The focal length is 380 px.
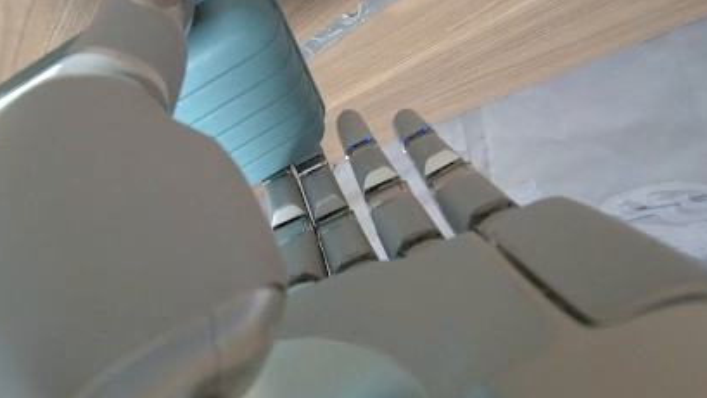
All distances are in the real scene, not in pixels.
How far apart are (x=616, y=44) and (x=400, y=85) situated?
200 mm

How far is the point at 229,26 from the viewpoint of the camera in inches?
4.06

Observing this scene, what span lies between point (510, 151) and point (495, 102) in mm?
58

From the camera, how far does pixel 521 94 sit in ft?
1.505

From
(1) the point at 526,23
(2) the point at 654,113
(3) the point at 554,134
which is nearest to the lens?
(1) the point at 526,23

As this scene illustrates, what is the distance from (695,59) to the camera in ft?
1.215

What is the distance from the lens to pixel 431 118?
497mm

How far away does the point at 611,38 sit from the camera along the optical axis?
0.372m

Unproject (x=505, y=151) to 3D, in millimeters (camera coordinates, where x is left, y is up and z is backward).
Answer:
(-170, 52, -463)

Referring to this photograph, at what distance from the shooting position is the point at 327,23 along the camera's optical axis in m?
0.267

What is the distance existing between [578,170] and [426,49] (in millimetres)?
204

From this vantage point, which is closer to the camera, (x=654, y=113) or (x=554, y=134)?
(x=654, y=113)

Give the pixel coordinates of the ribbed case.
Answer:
(254,71)

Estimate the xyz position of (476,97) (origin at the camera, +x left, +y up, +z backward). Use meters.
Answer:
(-0.137, 0.108, -0.453)

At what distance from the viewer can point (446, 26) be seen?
0.992 feet

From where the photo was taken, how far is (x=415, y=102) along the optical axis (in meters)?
0.437

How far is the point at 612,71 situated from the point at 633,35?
0.039 metres

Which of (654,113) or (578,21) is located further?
(654,113)
